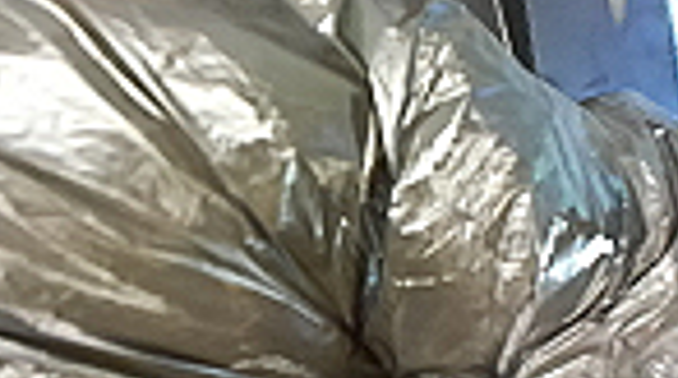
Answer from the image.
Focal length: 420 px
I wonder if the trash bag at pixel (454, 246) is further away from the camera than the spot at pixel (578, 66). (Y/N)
N
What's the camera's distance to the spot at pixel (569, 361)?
11.3 centimetres
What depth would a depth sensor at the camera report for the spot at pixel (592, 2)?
51.7 centimetres
